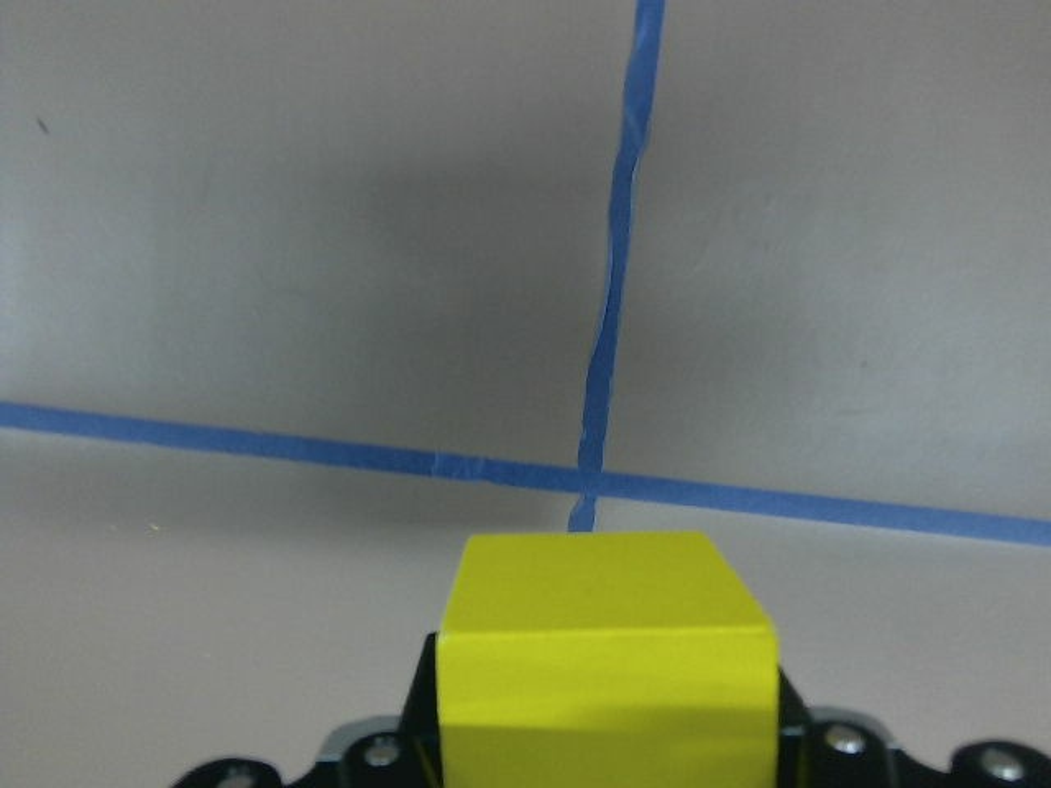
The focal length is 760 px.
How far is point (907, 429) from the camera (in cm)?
29.9
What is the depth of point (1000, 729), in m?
0.309
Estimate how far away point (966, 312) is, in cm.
29.3
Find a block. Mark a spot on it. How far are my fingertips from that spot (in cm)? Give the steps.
Where the fingertips would meet: pixel (588, 669), depth ≈ 16.0 cm
Block: pixel (608, 660), depth ≈ 11.8 cm
Ahead = object depth − fingertip depth = 11.8 − 16.0 = -4.2 cm
Right of the fingertips ≈ 0.0 cm
Down from the fingertips ≈ -1.7 cm
Distance = √(ahead² + right² + down²) = √((-4.2)² + 0.0² + (-1.7)²) = 4.5 cm
